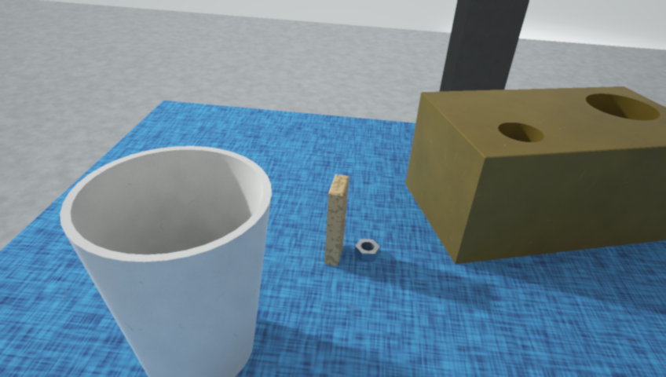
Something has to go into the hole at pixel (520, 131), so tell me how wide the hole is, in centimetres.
2.5 cm
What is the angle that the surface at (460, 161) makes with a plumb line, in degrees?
0 deg
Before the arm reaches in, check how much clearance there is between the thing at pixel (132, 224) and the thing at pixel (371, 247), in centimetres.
7.5 cm
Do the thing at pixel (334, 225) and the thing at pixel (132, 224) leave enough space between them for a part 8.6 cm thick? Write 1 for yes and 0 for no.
0
